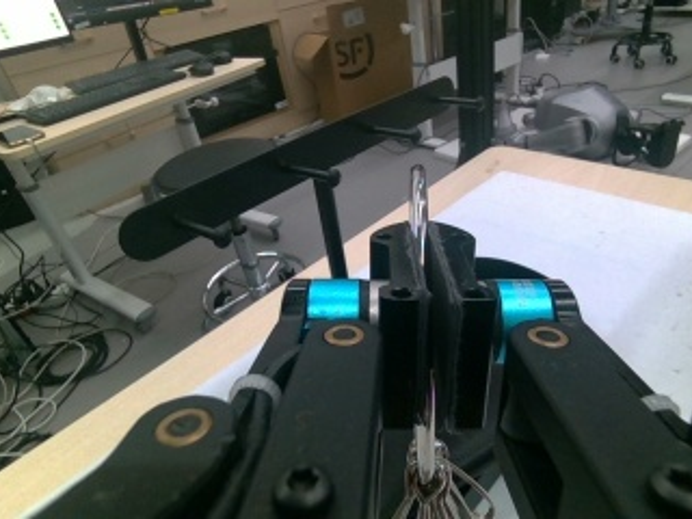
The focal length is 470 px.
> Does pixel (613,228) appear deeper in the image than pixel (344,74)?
No.
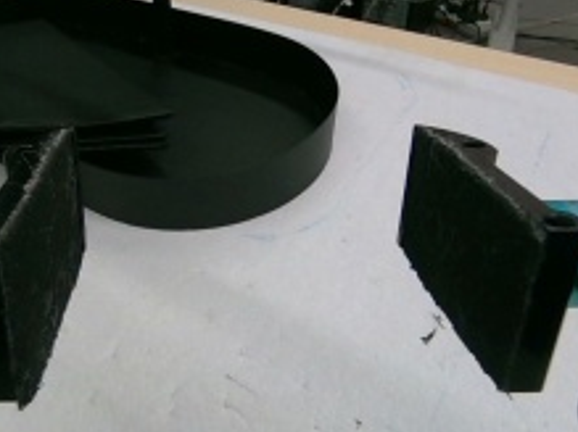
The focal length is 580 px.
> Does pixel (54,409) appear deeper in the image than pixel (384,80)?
No.
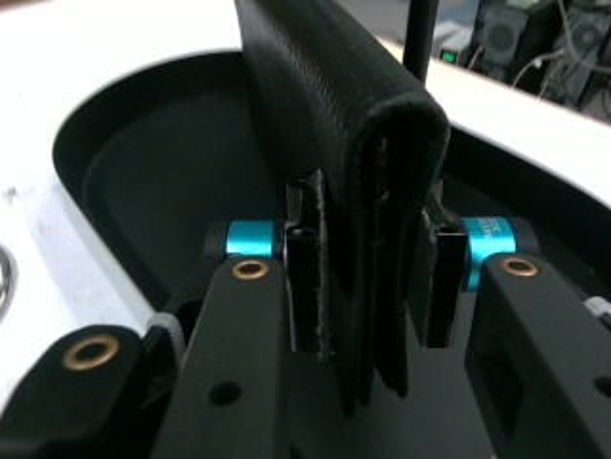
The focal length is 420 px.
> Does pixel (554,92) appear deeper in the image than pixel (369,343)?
Yes.
